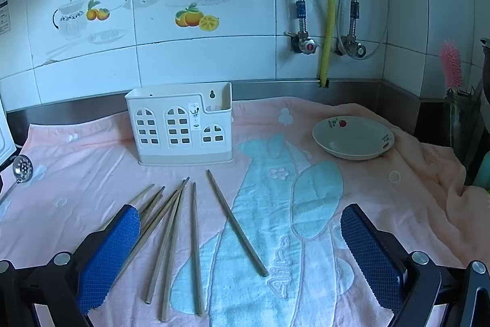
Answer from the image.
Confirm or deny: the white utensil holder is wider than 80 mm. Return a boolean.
true
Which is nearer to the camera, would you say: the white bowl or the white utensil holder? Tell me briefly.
The white utensil holder, by the look of it.
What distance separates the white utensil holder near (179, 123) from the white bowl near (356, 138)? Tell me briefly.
Roughly 382 mm in a straight line.
